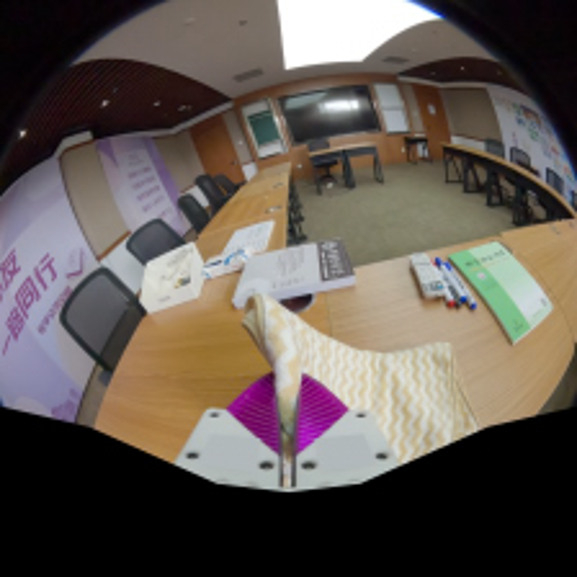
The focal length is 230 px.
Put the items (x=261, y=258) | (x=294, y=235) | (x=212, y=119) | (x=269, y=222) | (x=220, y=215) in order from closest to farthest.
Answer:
1. (x=261, y=258)
2. (x=269, y=222)
3. (x=220, y=215)
4. (x=294, y=235)
5. (x=212, y=119)

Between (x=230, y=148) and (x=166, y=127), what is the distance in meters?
1.766

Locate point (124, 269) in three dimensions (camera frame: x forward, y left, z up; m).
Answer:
(2.288, 2.076, 0.235)

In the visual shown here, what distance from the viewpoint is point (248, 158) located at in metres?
4.787

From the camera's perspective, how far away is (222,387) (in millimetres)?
360

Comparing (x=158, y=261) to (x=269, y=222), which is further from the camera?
(x=269, y=222)

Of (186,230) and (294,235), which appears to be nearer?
(294,235)

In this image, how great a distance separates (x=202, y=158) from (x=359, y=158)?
3.844 m

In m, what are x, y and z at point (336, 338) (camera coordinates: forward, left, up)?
(0.381, -0.082, -0.089)

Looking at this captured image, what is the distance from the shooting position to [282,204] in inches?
44.73

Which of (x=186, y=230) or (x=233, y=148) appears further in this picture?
(x=233, y=148)

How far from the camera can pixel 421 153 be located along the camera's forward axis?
13.937 ft

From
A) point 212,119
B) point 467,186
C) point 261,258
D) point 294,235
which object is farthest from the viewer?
point 212,119

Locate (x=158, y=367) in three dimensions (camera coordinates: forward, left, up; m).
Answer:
(0.438, 0.304, -0.185)

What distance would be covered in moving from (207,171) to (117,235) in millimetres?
3505

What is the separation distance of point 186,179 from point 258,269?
16.485 feet

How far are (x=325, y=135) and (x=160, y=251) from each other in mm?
4735

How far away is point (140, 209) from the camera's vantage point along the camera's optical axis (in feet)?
9.227

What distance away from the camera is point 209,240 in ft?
3.309

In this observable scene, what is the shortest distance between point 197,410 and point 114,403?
0.281 m

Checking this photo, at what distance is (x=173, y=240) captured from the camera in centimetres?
150.2

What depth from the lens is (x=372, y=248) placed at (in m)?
1.916

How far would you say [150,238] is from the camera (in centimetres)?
134.1
